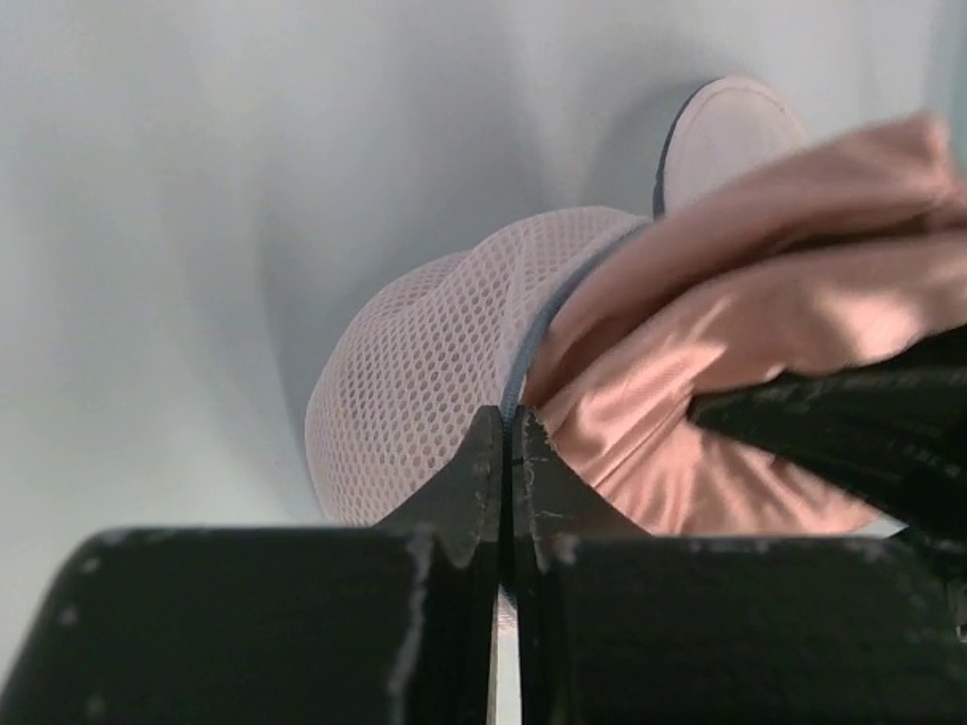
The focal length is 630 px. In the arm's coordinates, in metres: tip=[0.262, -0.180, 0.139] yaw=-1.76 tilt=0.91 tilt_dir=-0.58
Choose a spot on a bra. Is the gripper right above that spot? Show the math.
Bra: pixel (750, 320)
Where the gripper would land: (382, 373)
Offset right in the picture ≈ 0.054 m
Offset up in the picture ≈ 0.023 m
Picture right, in the arm's axes = (cos(yaw), sin(yaw)) = (cos(-1.76), sin(-1.76)) = (-0.188, -0.982)
Picture up, in the arm's axes = (-sin(yaw), cos(yaw)) = (0.982, -0.188)
Move = offset right × picture right + offset up × picture up = 0.054 × (-0.188, -0.982) + 0.023 × (0.982, -0.188) = (0.012, -0.057) m
Target = tip + move = (0.262, -0.180) + (0.012, -0.057) = (0.274, -0.237) m
Distance to move = √(0.012² + (-0.057)²) = 0.058 m
Lined up (within 0.02 m)? 0.058 ≥ 0.02, so no
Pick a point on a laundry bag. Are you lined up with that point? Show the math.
Laundry bag: pixel (407, 384)
Where the gripper would land: (382, 373)
Offset right in the picture ≈ -0.014 m (as if seen from straight overhead; perspective puts the point's pixel right of the landing spot)
Offset up in the picture ≈ 0.005 m
Picture right, in the arm's axes = (cos(yaw), sin(yaw)) = (cos(-1.76), sin(-1.76)) = (-0.188, -0.982)
Picture up, in the arm's axes = (-sin(yaw), cos(yaw)) = (0.982, -0.188)
Move = offset right × picture right + offset up × picture up = -0.014 × (-0.188, -0.982) + 0.005 × (0.982, -0.188) = (0.008, 0.013) m
Target = tip + move = (0.262, -0.180) + (0.008, 0.013) = (0.270, -0.167) m
Distance to move = √(0.008² + 0.013²) = 0.015 m
Lined up (within 0.02 m)? 0.015 < 0.02, so yes
